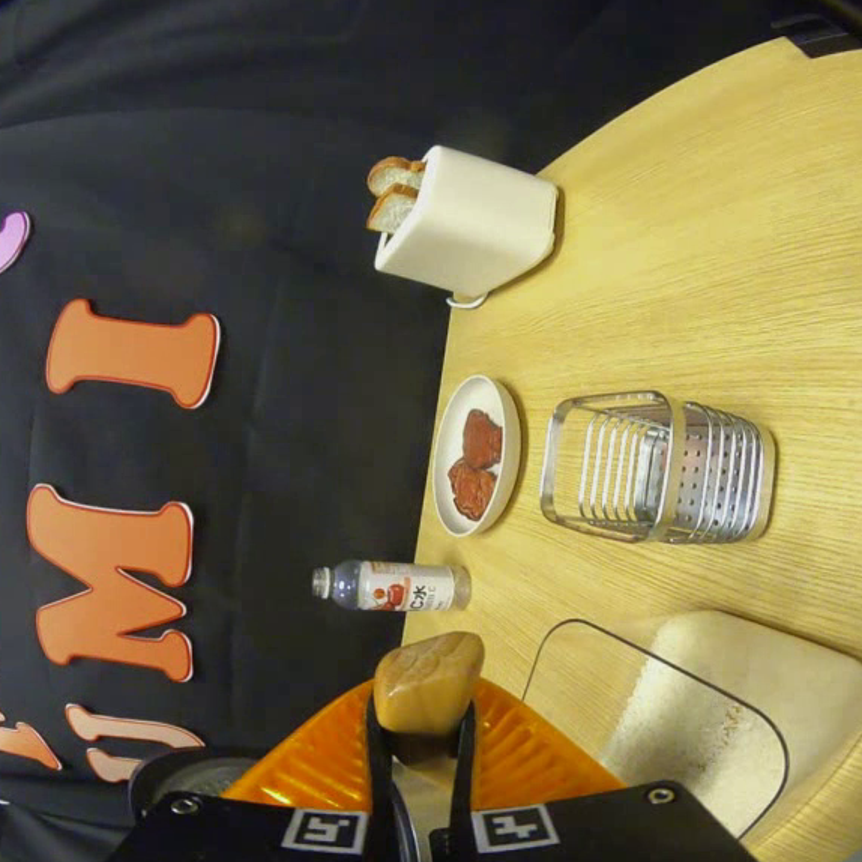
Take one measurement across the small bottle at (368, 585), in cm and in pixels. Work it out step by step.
Real size ≈ 18.3 cm
Opposite edges: (313, 585), (469, 585)
Size in pixels = 469 − 313 = 156 px
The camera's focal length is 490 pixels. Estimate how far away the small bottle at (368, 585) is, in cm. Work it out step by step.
Depth = focal length × real size / size in pixels = 490 × 18.3 / 156 = 57.5 cm
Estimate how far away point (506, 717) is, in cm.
11.0
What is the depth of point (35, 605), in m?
0.620
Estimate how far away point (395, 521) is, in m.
0.794
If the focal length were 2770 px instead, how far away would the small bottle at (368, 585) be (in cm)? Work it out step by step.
Depth = focal length × real size / size in pixels = 2770 × 18.3 / 156 = 324.9 cm
